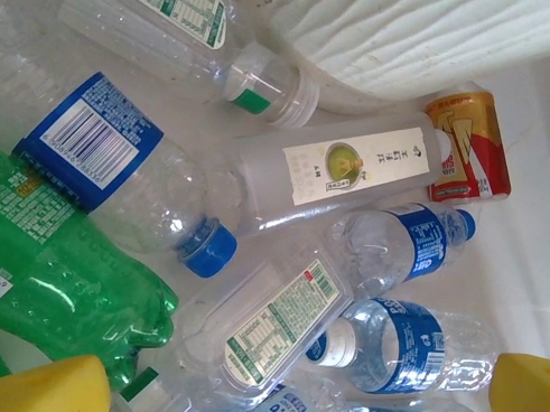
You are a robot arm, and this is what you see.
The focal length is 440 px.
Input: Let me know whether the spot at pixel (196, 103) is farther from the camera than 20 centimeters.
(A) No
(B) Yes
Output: B
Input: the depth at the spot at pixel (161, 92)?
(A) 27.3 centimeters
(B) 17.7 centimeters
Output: A
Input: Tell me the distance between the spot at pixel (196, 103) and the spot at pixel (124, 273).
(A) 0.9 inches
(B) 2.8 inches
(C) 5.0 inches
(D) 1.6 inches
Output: C
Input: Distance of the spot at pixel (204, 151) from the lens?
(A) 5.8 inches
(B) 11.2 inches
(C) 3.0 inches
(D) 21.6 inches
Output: B
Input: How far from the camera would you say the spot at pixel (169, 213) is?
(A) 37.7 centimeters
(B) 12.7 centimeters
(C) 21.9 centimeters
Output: C
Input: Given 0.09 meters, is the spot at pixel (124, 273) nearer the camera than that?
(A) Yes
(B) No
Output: B
